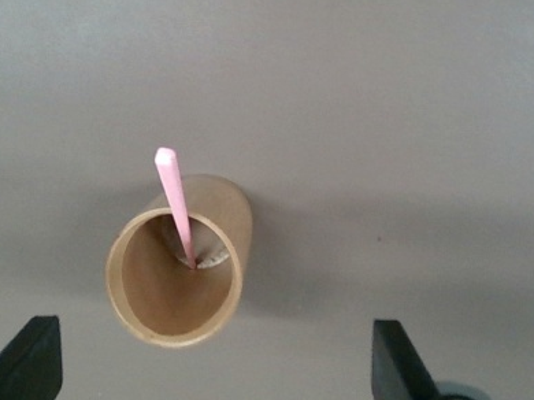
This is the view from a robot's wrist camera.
(1) Estimate the camera's range to the tan cup @ (x=173, y=304).
[A] 3.0 inches
[B] 13.8 inches
[C] 29.9 inches
[D] 6.4 inches
Solution: B
(2) What side-to-side motion aligns the claw with the tan cup @ (x=173, y=304)?
[A] left: 1.7 inches
[B] right: 1.7 inches
Solution: A
